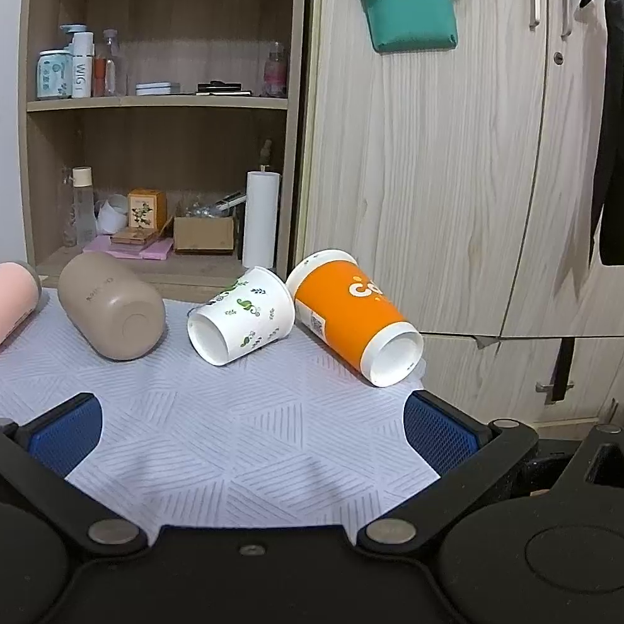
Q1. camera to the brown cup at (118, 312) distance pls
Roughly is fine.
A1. approximately 15 in

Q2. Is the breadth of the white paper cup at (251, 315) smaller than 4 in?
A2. yes

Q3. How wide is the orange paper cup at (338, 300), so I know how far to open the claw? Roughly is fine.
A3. approximately 3 in

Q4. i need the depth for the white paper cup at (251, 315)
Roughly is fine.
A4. approximately 16 in

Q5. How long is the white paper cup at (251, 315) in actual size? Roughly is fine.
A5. approximately 4 in

